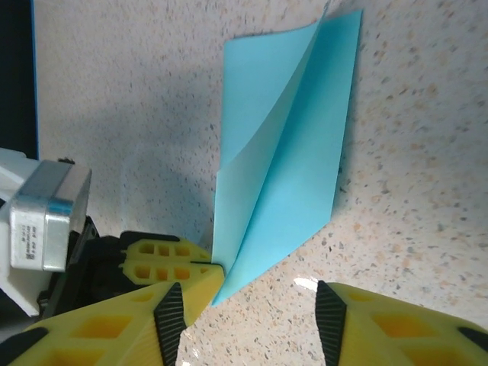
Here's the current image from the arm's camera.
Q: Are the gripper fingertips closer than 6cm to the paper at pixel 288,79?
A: no
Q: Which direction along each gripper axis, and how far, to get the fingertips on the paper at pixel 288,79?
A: right 2.3cm, then up 5.1cm, then forward 11.1cm
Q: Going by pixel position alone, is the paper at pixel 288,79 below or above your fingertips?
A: above
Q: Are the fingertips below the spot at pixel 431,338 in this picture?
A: no
